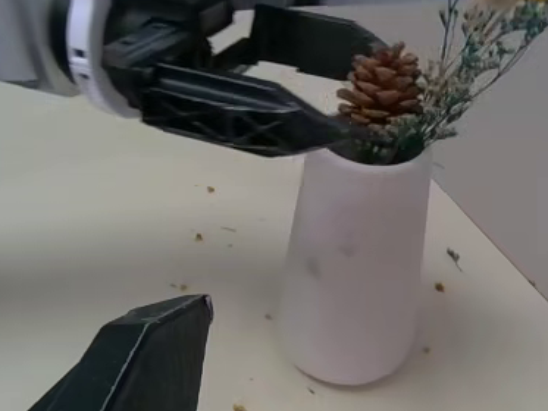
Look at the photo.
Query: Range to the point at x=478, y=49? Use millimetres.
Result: About 223 millimetres
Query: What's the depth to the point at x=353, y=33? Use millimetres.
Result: About 271 millimetres
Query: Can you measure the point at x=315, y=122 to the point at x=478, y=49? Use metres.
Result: About 0.073 metres
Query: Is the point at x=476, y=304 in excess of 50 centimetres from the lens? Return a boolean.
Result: False
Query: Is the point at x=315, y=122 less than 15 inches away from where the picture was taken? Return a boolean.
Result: True
